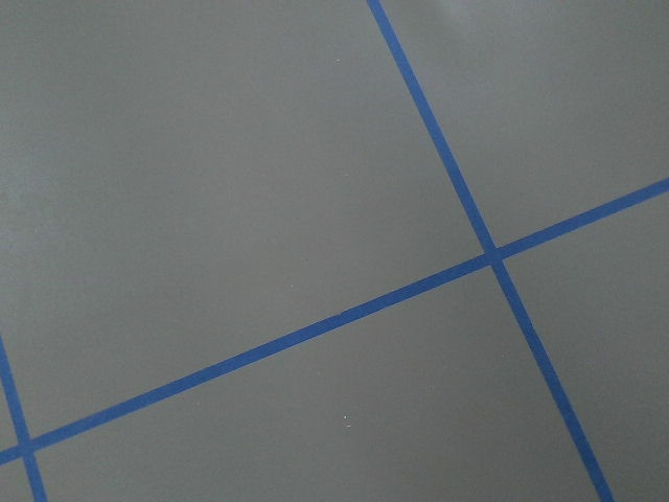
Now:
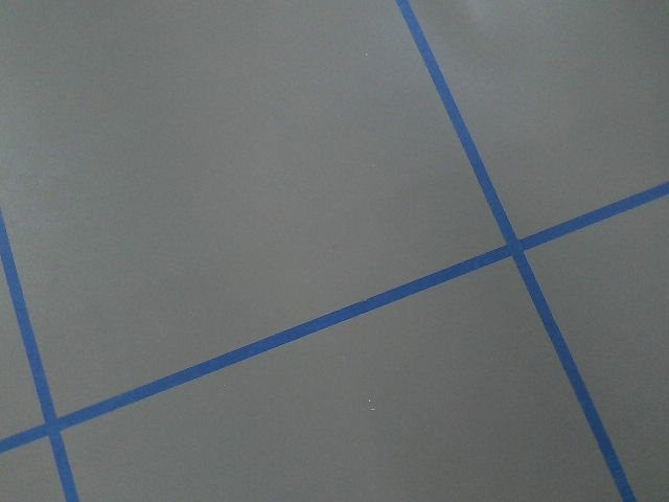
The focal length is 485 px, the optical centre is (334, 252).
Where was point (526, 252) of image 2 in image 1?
[504, 261]
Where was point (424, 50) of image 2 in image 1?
[398, 54]
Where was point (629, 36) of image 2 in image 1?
[610, 33]
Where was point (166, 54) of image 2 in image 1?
[135, 66]
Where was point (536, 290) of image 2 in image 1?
[515, 299]
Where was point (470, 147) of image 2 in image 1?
[446, 154]
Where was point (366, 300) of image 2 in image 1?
[341, 313]
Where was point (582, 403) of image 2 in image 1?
[564, 415]
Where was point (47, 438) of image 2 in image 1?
[21, 459]
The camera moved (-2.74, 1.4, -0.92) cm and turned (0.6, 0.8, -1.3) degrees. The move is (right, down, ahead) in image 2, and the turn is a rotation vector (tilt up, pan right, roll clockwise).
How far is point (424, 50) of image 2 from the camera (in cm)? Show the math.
In image 1: (398, 54)
Lens distortion: small
With the camera's turn undone = (398, 54) rotated by (-0.6, -0.8, 1.3) degrees = (395, 62)
Parallax in x = 395 − 424 = -29 px
Pixels from centre = 395 − 334 = 61 px
Depth = (focal length × move right − pixels from centre × move ahead) ÷ parallax = (485 × (-2.74) − 61 × (-0.92)) ÷ (-29) = (-1328.9 − (-56.12)) ÷ (-29) = -1272.78 ÷ (-29) = 43.9 cm
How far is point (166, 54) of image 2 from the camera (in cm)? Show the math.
In image 1: (135, 66)
Lens distortion: small
With the camera's turn undone = (135, 66) rotated by (-0.6, -0.8, 1.3) degrees = (132, 66)
Parallax in x = 132 − 166 = -34 px
Pixels from centre = 132 − 334 = -202 px
Depth = (focal length × move right − pixels from centre × move ahead) ÷ parallax = (485 × (-2.74) − (-202) × (-0.92)) ÷ (-34) = (-1328.9 − 185.84) ÷ (-34) = -1514.74 ÷ (-34) = 44.6 cm
